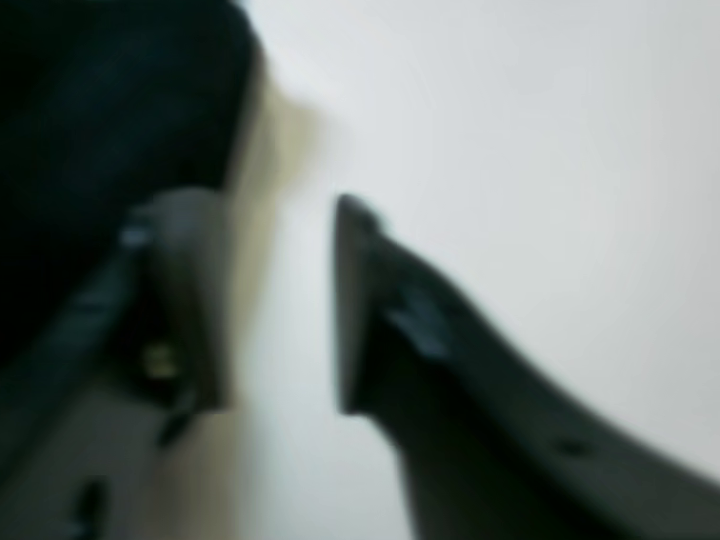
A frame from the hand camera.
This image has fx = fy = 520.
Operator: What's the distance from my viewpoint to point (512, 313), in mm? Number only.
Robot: 214
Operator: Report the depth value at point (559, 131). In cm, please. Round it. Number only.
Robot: 24
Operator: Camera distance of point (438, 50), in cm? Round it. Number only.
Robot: 26
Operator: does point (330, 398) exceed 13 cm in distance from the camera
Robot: Yes.
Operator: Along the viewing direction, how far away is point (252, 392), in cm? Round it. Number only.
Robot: 20
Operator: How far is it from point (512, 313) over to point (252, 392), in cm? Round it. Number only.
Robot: 11
